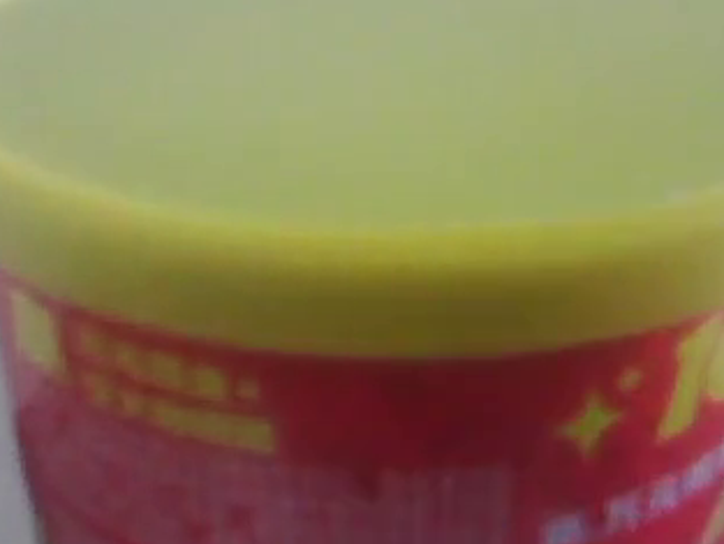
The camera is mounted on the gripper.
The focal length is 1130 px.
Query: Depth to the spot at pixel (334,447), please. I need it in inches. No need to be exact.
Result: 3 inches
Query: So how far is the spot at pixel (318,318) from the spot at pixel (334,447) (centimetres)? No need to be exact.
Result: 1 centimetre
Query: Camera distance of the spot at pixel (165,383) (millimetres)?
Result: 73 millimetres
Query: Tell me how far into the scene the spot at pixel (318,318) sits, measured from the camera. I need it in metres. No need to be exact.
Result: 0.07 metres
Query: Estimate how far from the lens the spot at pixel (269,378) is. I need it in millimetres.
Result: 69 millimetres
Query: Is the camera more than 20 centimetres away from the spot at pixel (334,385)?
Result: no
